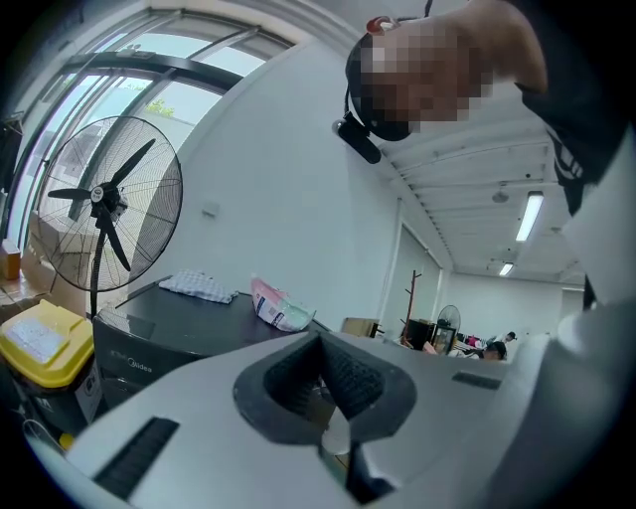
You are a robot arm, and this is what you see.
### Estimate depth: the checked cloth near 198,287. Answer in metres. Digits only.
0.47

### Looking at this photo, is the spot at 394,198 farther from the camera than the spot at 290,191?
Yes

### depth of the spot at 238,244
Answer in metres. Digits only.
0.97

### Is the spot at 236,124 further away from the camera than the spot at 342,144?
No

